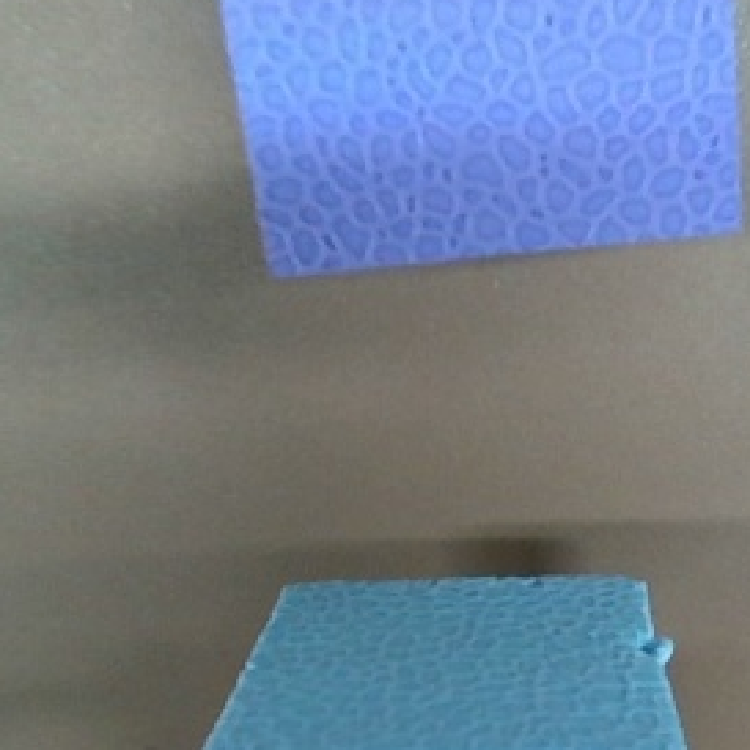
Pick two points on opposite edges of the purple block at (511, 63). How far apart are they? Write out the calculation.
True size ≈ 6.3 cm
Endpoints: (234, 74), (733, 55)
Apparent size = √((733 − 234)² + (74 − 55)²) = 499 px
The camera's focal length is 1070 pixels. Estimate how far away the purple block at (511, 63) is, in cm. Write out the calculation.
Depth = focal length × true size / apparent size = 1070 × 6.3 / 499 = 13.5 cm
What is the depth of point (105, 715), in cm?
23.0
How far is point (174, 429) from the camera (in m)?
0.205
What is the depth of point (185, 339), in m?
0.198
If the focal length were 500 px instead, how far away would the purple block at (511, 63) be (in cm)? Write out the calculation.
Depth = focal length × true size / apparent size = 500 × 6.3 / 499 = 6.3 cm
